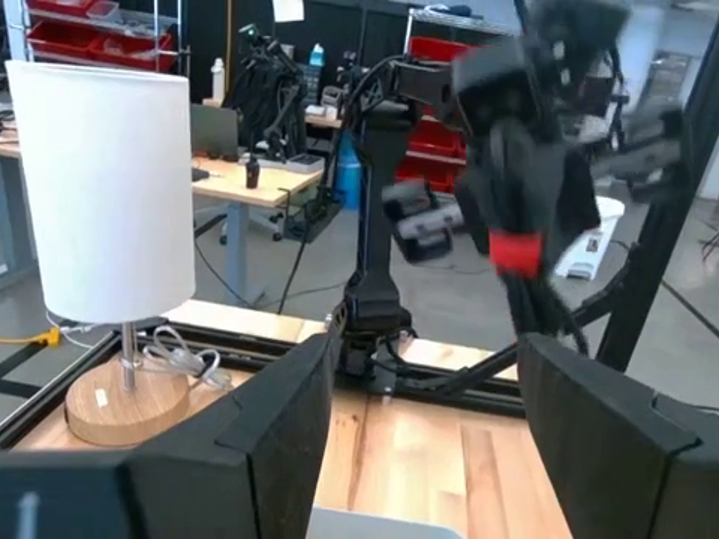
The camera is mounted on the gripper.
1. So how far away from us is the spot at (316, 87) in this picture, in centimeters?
415.2 centimeters
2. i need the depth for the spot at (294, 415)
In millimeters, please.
75 millimeters
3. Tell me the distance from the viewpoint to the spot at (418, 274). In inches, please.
134.5 inches
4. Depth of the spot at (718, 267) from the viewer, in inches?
175.7 inches
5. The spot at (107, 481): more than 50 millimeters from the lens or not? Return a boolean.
false
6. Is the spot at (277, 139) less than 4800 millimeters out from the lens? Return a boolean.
true
